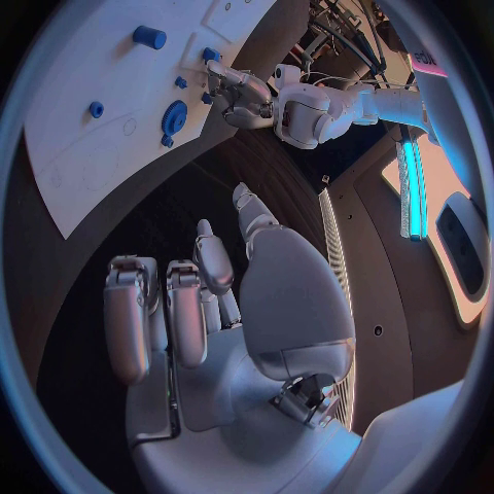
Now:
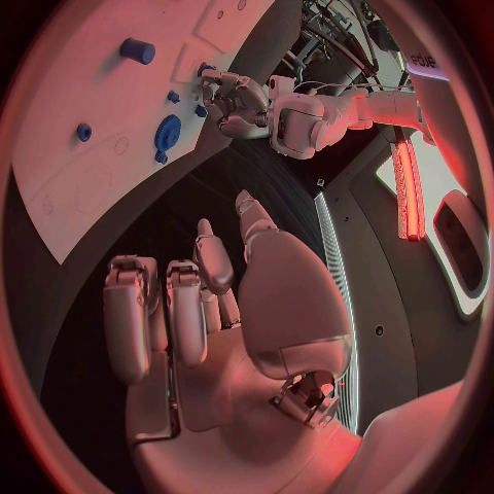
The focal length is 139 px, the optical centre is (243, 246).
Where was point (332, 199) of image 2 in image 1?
[337, 196]
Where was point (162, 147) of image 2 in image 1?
[168, 131]
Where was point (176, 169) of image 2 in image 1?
[182, 154]
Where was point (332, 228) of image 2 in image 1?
[336, 225]
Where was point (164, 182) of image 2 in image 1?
[169, 167]
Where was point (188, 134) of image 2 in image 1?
[194, 120]
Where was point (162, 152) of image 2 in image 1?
[168, 136]
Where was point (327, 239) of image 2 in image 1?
[330, 237]
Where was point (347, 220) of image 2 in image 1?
[350, 218]
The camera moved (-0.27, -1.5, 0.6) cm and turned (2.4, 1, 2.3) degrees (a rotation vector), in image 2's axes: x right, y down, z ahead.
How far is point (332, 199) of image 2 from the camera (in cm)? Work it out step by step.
Same point in image 1: (337, 196)
Lens distortion: too large to triangulate
Depth by eye ≈ 210.8 cm
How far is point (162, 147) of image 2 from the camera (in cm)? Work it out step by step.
Same point in image 1: (168, 131)
Lens distortion: too large to triangulate
Depth by eye ≈ 21.3 cm
